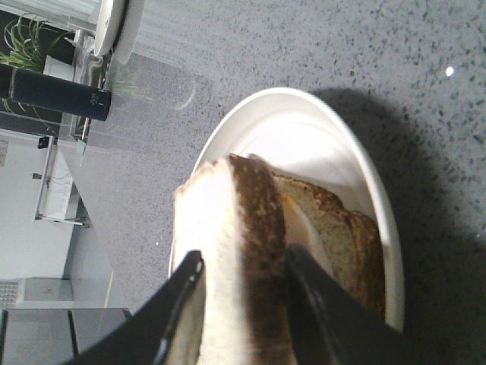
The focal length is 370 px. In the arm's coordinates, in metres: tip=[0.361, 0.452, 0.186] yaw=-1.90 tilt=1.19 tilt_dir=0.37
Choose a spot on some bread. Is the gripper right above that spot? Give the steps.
Bread: at (348, 233)
Going straight down, the gripper lands at: (250, 276)
Offset right in the picture ≈ -0.003 m
Offset up in the picture ≈ 0.020 m
Picture right, in the arm's axes = (cos(yaw), sin(yaw)) = (cos(-1.90), sin(-1.90)) = (-0.323, -0.946)
Picture up, in the arm's axes = (-sin(yaw), cos(yaw)) = (0.946, -0.323)
Move = offset right × picture right + offset up × picture up = -0.003 × (-0.323, -0.946) + 0.020 × (0.946, -0.323) = (0.020, -0.004) m
New position = tip + move = (0.361, 0.452) + (0.020, -0.004) = (0.381, 0.448) m
Length of the move = √(0.020² + (-0.004)²) = 0.02040 m
Lined up (within 0.02 m)? 0.02040 ≥ 0.02, so no
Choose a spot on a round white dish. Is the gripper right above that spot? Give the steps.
Round white dish: at (285, 125)
Going straight down, the gripper lands at: (250, 276)
Offset right in the picture ≈ -0.045 m, ignoring height (the point only appears right of the landing spot because of the viewpoint)
Offset up in the picture ≈ 0.095 m
Picture right, in the arm's axes = (cos(yaw), sin(yaw)) = (cos(-1.90), sin(-1.90)) = (-0.323, -0.946)
Picture up, in the arm's axes = (-sin(yaw), cos(yaw)) = (0.946, -0.323)
Move = offset right × picture right + offset up × picture up = -0.045 × (-0.323, -0.946) + 0.095 × (0.946, -0.323) = (0.104, 0.012) m
New position = tip + move = (0.361, 0.452) + (0.104, 0.012) = (0.465, 0.464) m
Length of the move = √(0.104² + 0.012²) = 0.105 m
Lined up (within 0.02 m)? 0.105 ≥ 0.02, so no
